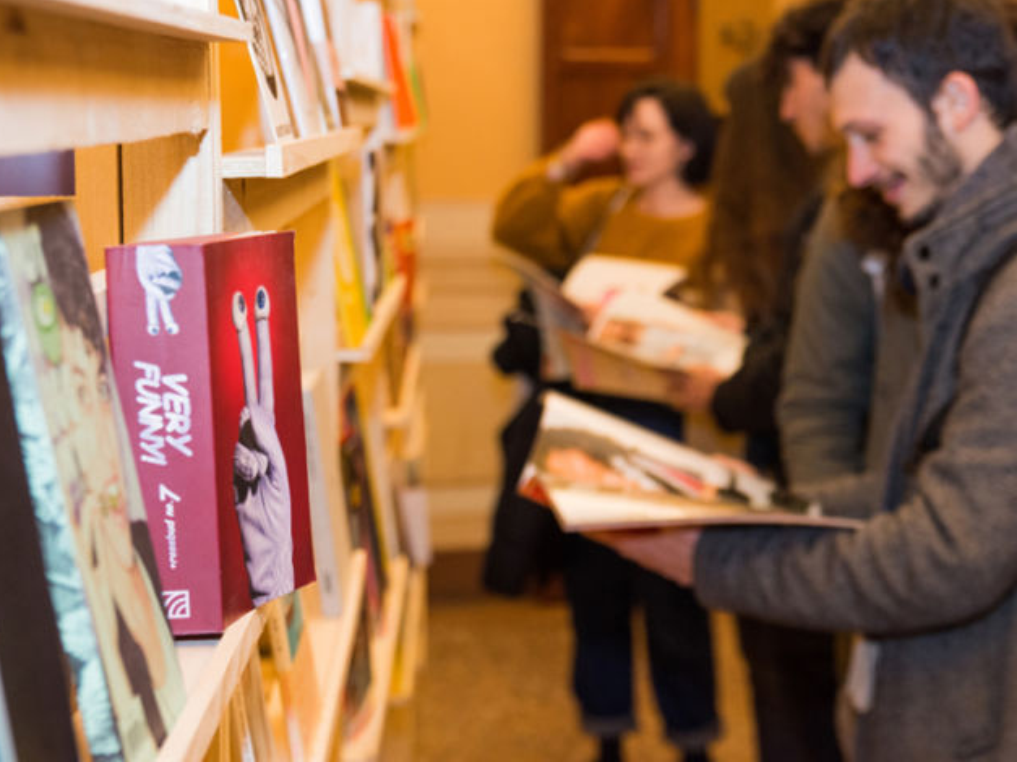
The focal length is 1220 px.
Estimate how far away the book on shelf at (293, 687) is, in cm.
118.7
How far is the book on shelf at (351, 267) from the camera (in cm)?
173.8
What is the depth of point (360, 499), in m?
1.84
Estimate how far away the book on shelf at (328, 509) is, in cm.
149.2
